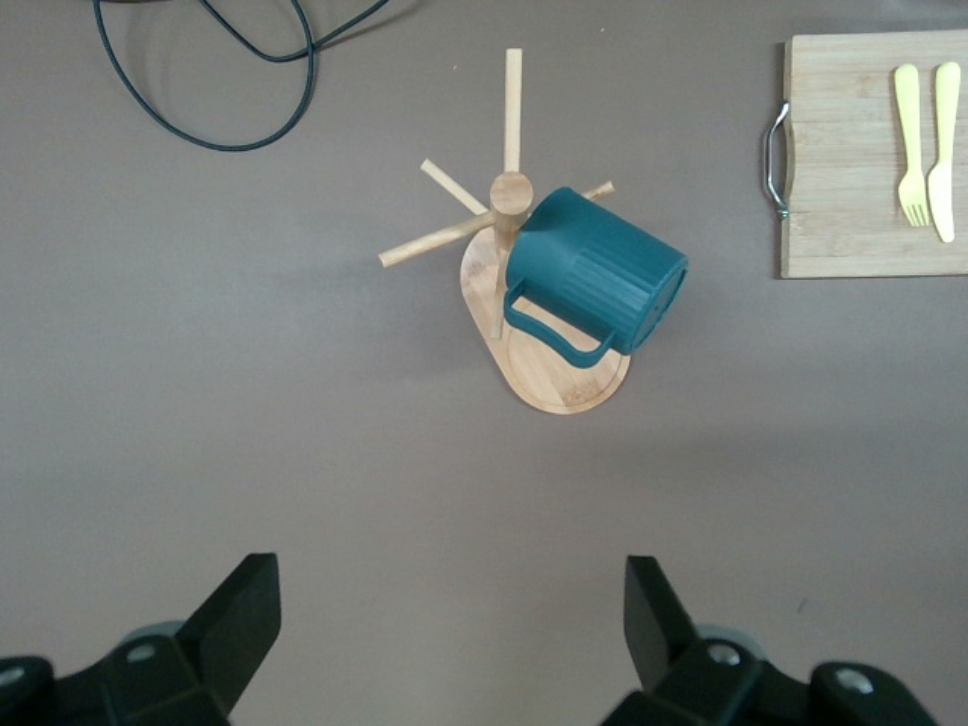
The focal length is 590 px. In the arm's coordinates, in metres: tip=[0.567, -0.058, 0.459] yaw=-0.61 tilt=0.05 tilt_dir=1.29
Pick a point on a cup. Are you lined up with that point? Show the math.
Cup: pixel (596, 288)
Where the gripper would land: (487, 409)
Offset right in the picture ≈ 0.074 m
Offset up in the picture ≈ 0.103 m
Picture right, in the arm's axes = (cos(yaw), sin(yaw)) = (cos(-0.61), sin(-0.61)) = (0.820, -0.573)
Picture up, in the arm's axes = (-sin(yaw), cos(yaw)) = (0.573, 0.820)
Move = offset right × picture right + offset up × picture up = 0.074 × (0.820, -0.573) + 0.103 × (0.573, 0.820) = (0.120, 0.042) m
Goal = tip + move = (0.567, -0.058) + (0.120, 0.042) = (0.687, -0.016) m
Distance to move = √(0.120² + 0.042²) = 0.127 m
Lined up (within 0.02 m)? 0.127 ≥ 0.02, so no
